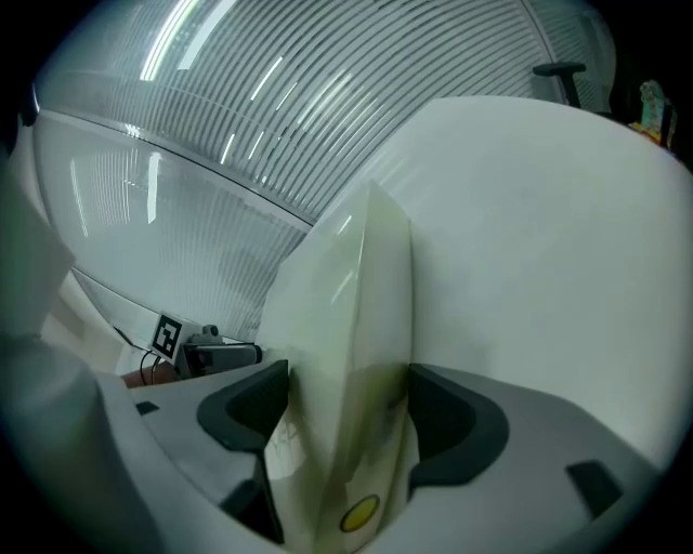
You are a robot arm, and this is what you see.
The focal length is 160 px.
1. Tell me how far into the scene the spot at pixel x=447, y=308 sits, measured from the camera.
The camera is 3.6 inches from the spot at pixel x=447, y=308.
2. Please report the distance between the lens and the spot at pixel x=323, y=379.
Its depth is about 2.7 inches.
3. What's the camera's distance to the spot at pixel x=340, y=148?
Roughly 13.8 inches.
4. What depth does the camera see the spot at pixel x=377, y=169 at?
About 10.5 inches from the camera.
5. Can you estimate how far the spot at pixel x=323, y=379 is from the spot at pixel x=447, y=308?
Somewhere around 3.2 inches.
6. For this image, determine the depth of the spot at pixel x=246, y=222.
About 17.8 inches.
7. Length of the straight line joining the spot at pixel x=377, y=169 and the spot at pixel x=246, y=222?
Somewhere around 16.4 inches.
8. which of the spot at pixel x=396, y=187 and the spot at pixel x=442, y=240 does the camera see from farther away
Probably the spot at pixel x=396, y=187.
